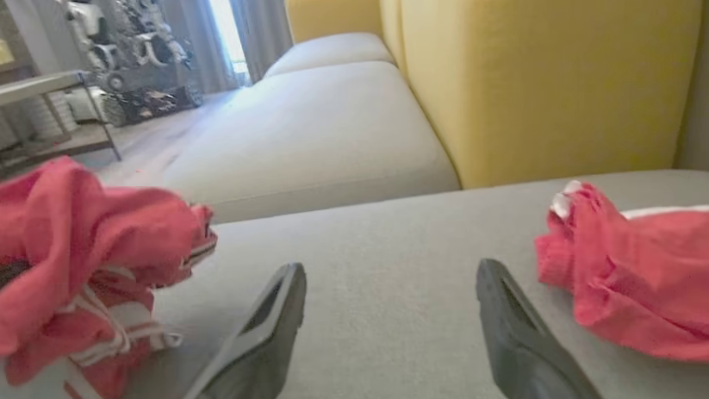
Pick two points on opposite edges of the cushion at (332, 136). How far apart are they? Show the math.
Physical size: about 49.3 cm
Opposite edges: (178, 158), (427, 123)
Apparent size = sqrt((427 - 178)^2 + (158 - 123)^2) = 251 px
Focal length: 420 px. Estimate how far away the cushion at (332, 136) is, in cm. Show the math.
Distance = focal length * physical size / apparent size = 420 * 49.3 / 251 = 82.5 cm
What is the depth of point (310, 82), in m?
1.310
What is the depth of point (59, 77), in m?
1.945
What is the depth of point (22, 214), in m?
0.208
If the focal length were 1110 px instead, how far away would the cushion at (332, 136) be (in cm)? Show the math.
Distance = focal length * physical size / apparent size = 1110 * 49.3 / 251 = 218.0 cm
